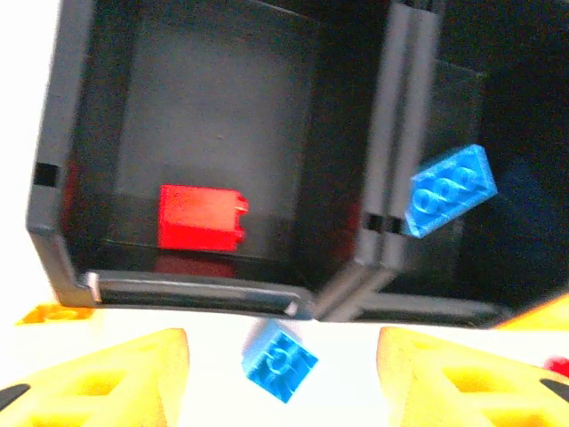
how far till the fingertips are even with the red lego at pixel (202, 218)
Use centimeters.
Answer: 9.0 cm
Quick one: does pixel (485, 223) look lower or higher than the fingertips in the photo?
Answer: higher
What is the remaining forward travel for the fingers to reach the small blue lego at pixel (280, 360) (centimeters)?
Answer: 7.5 cm
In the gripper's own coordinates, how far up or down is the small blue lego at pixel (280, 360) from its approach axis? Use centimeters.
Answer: 9.1 cm down
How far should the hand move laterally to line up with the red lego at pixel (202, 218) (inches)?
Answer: 1.6 in to the left
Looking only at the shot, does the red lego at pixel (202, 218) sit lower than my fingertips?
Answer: no
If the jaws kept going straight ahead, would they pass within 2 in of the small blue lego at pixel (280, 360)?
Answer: no
